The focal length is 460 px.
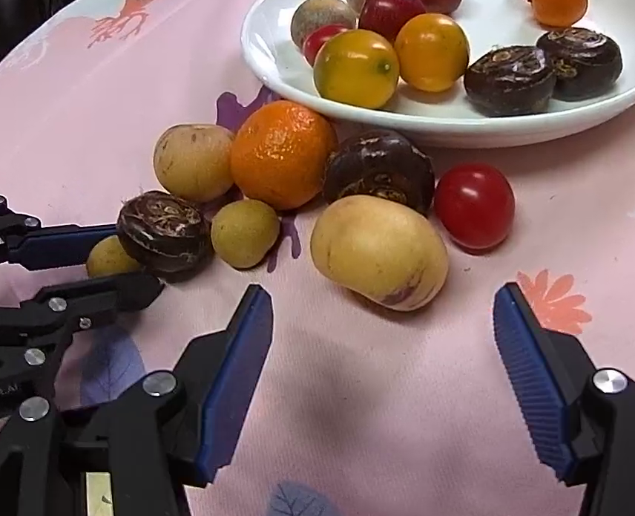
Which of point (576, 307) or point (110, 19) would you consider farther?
point (110, 19)

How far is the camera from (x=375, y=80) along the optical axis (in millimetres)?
181

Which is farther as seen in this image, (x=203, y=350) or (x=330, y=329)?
(x=330, y=329)

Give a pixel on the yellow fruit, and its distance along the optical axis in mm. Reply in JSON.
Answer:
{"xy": [379, 252], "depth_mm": 134}

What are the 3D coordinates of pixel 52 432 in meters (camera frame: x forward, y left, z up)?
(0.070, 0.049, -0.034)

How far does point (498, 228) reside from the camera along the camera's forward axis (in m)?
0.15

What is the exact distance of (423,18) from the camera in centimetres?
18.8

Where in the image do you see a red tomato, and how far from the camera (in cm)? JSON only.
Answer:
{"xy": [474, 206], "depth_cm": 15.4}

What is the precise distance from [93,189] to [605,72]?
284 millimetres

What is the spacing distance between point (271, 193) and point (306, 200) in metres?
0.02

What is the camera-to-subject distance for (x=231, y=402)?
9.3 cm

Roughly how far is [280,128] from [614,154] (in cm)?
15.1

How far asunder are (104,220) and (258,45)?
0.13 metres

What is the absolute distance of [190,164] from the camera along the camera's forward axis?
18.9 cm

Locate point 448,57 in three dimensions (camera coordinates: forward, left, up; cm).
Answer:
(18.5, -5.8, 8.9)

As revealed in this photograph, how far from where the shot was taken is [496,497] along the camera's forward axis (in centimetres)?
11.9

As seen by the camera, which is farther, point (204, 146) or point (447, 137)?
point (204, 146)

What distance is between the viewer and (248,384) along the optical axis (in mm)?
106

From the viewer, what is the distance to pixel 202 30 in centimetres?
32.5
